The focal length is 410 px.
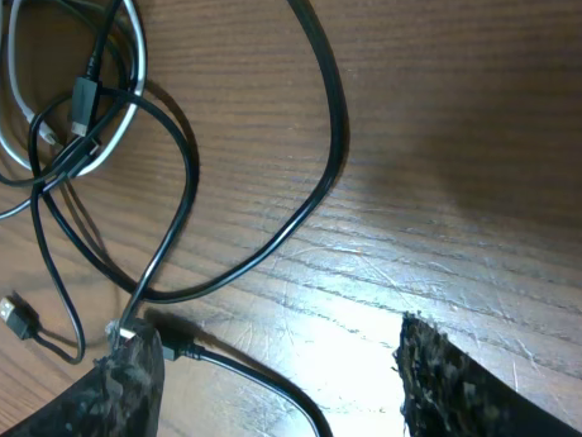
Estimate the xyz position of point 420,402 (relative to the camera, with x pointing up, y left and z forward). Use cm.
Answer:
(-3.7, -2.6, 8.3)

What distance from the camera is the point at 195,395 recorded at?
7.68 inches

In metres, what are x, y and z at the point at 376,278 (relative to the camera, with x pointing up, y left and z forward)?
(-0.022, -0.031, 0.152)

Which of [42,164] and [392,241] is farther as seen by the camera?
[42,164]

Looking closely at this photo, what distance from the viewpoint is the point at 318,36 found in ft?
0.493

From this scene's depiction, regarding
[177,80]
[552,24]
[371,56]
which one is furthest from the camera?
[177,80]

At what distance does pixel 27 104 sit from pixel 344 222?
0.643ft

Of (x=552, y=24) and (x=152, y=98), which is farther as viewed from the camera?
(x=152, y=98)

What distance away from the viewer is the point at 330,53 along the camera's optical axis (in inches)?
5.91

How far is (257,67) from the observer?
6.43 inches

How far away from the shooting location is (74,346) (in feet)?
0.756

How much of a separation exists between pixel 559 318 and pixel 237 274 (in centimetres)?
11.5

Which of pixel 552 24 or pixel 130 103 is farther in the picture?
pixel 130 103

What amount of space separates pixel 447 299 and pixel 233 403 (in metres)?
0.107

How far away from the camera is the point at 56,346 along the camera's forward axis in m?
0.238

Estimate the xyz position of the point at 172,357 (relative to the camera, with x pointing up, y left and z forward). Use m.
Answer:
(-0.066, 0.056, 0.191)

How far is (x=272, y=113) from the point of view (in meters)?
0.162

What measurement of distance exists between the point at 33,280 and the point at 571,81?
0.276m

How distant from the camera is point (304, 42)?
154mm

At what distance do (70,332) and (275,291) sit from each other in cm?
14.0

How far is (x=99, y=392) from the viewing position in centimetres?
6.3

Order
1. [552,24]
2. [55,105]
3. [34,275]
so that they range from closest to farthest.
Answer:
[552,24]
[55,105]
[34,275]

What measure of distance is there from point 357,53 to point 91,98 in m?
0.120
